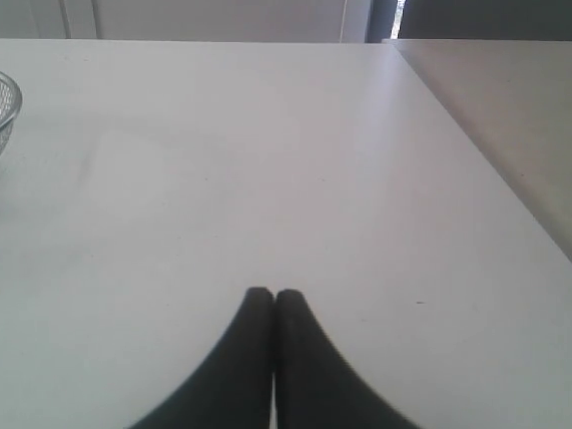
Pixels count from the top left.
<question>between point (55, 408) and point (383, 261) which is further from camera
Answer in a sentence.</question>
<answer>Point (383, 261) is more distant.</answer>
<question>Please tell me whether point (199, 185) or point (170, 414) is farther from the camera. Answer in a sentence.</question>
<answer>Point (199, 185) is farther.</answer>
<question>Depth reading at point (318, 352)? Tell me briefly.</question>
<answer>About 8 centimetres.</answer>
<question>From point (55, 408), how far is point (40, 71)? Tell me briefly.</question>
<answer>Close to 46 centimetres.</answer>
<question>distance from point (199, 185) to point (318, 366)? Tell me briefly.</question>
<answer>About 36 centimetres, straight-line.</answer>
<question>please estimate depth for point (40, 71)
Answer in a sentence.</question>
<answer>Point (40, 71) sits about 59 centimetres away.</answer>
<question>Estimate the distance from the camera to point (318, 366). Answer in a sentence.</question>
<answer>The depth is 8 centimetres.</answer>
